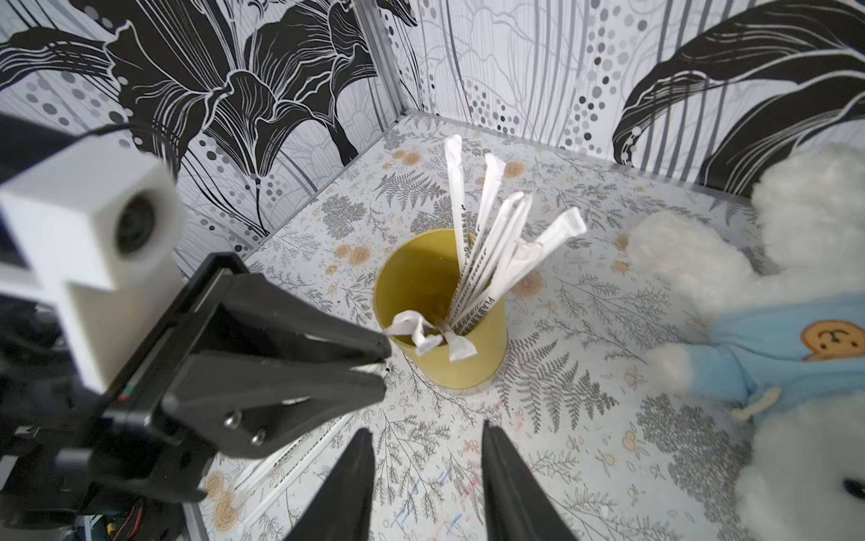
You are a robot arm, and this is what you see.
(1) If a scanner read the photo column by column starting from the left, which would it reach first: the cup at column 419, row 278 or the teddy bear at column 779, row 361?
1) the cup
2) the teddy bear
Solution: 1)
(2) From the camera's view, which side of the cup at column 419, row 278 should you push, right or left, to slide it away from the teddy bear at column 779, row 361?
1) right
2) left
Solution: 1)
